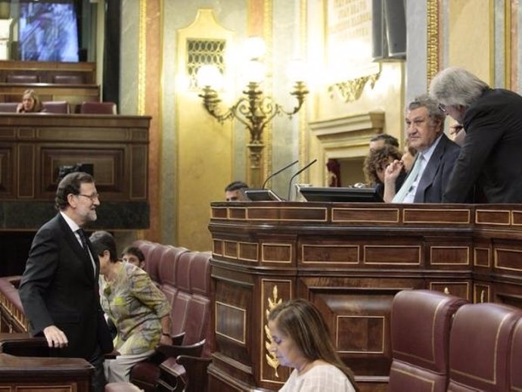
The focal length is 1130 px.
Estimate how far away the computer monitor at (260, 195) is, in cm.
498.8
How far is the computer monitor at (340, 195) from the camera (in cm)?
478.5
